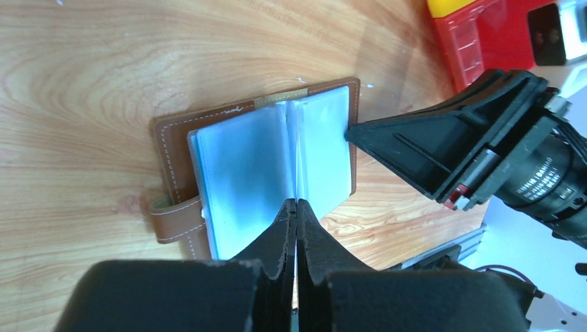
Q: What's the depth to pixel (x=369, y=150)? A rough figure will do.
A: 9 inches
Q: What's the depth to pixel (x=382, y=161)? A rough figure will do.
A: 9 inches
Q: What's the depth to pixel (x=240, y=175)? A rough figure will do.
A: 7 inches
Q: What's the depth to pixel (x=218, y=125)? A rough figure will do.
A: 6 inches
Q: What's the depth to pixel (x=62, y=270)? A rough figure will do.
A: 5 inches
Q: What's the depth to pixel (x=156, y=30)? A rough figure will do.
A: 5 inches
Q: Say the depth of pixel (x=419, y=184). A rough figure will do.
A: 9 inches
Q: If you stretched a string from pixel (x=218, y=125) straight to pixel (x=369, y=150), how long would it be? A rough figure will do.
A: 5 inches
